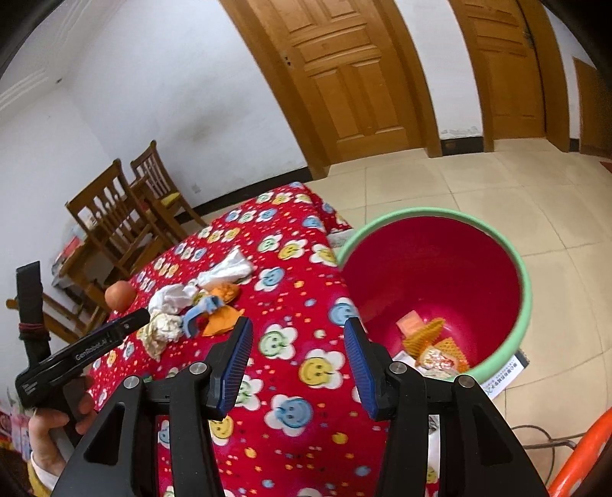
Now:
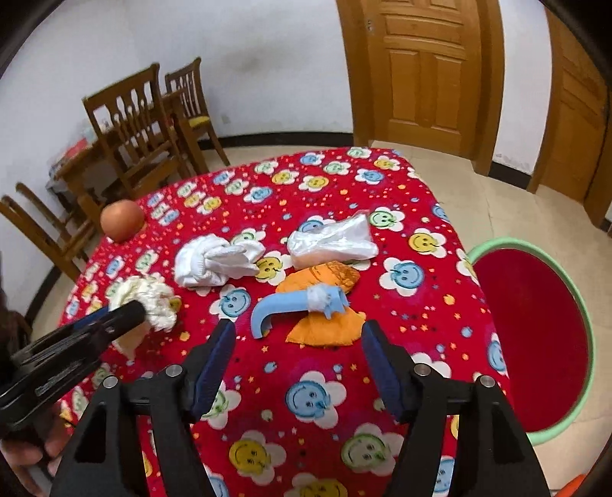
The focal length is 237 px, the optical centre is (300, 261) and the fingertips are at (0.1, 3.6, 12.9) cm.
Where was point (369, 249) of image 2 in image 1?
[246, 268]
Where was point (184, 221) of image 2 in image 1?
[158, 286]
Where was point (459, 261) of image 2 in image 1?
[313, 254]
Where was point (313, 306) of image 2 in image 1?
[201, 309]
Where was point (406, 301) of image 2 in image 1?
[269, 294]
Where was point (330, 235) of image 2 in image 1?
[219, 268]
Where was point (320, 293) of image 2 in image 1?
[203, 301]
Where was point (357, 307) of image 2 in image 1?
[239, 306]
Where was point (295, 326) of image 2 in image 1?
[206, 326]
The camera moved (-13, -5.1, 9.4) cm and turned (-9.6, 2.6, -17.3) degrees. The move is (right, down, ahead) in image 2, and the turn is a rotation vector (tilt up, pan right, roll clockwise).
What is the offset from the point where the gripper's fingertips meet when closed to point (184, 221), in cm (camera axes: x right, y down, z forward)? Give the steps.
In image 1: (158, 286)
Lens distortion: too large to triangulate
Depth by eye ≈ 29.4 cm
Right of the camera ≈ -16.0 cm
Down from the camera ≈ -5.5 cm
Offset = (right, down, depth) - fingertips = (-16.0, -5.5, 29.4) - (0.1, 3.6, 12.9) = (-16.1, -9.1, 16.5) cm
Is that point where the fingertips would close? no
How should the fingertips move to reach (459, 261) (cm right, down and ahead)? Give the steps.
In image 1: (313, 254)
Lens distortion: too large to triangulate
Depth by eye ≈ 17.7 cm
Right of the camera ≈ 14.1 cm
Down from the camera ≈ 0.0 cm
Offset = (right, down, depth) - fingertips = (14.1, 0.0, 17.7) - (0.1, 3.6, 12.9) = (14.0, -3.6, 4.8) cm
Is that point where the fingertips would close? no
